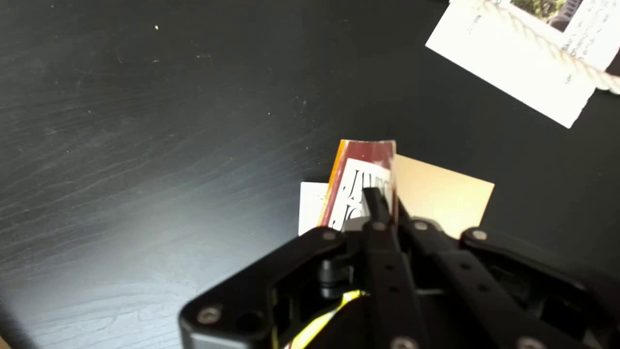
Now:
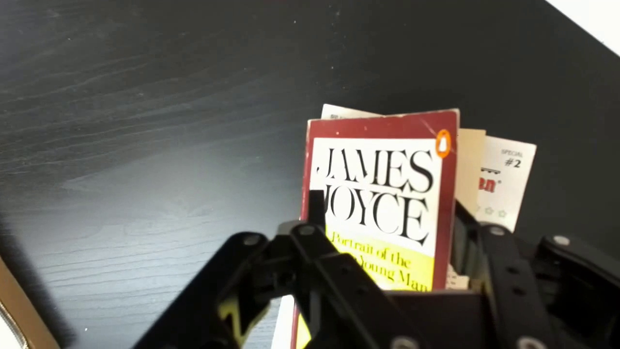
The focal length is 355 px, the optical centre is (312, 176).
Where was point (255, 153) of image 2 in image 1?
[250, 230]
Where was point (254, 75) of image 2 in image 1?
[240, 163]
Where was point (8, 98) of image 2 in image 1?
[14, 211]
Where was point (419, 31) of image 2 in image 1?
[375, 109]
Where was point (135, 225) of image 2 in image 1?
[149, 310]
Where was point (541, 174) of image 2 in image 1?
[493, 214]
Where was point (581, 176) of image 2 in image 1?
[525, 210]
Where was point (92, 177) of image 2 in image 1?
[103, 272]
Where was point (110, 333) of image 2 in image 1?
out of view
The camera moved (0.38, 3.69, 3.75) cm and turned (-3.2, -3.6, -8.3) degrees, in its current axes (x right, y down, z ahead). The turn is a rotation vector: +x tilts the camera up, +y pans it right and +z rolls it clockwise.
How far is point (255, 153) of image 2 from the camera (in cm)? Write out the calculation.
In image 1: (250, 230)
Lens distortion: small
Corrected for the turn = (250, 230) rotated by (3.2, 3.6, 8.3) degrees = (267, 202)
Disparity in y = 202 - 153 = 49 px
Pixels from centre = 202 - 176 = 26 px
Depth = (focal length * move down - pixels from centre * move ahead) / disparity = (355 * 3.69 - 26 * 3.75) / 49 = (1309.95 - 97.5) / 49 = 1212.45 / 49 = 24.7 cm
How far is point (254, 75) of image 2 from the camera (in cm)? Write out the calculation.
In image 1: (240, 163)
Lens distortion: small
Corrected for the turn = (240, 163) rotated by (3.2, 3.6, 8.3) degrees = (267, 135)
Disparity in y = 135 - 75 = 60 px
Pixels from centre = 135 - 176 = -41 px
Depth = (focal length * move down - pixels from centre * move ahead) / disparity = (355 * 3.69 - (-41) * 3.75) / 60 = (1309.95 - (-153.75)) / 60 = 1463.7 / 60 = 24.4 cm
